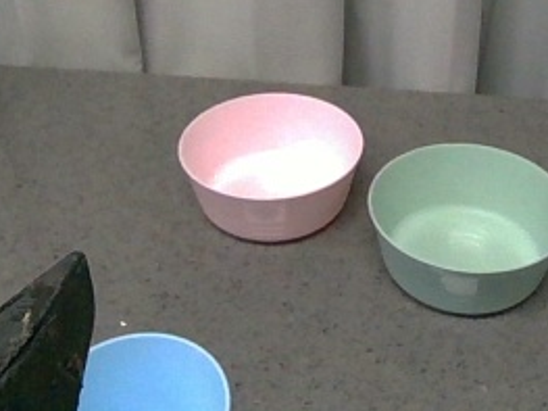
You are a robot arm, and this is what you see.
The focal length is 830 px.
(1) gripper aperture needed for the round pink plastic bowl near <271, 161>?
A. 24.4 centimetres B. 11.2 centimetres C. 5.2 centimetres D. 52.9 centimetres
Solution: B.
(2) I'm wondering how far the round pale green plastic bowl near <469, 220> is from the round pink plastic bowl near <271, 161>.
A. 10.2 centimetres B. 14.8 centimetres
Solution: B.
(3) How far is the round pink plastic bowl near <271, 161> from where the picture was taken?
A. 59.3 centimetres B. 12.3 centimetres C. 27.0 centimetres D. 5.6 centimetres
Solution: A.
